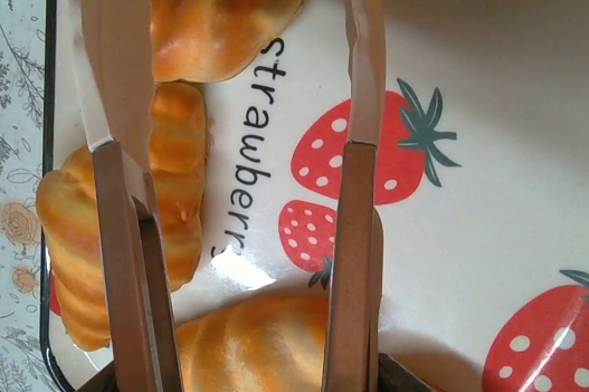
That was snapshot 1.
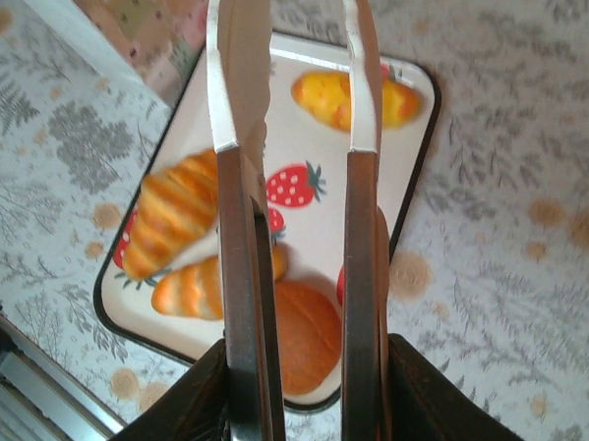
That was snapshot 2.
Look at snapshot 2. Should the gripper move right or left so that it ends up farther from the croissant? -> Right
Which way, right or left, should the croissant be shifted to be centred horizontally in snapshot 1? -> Right
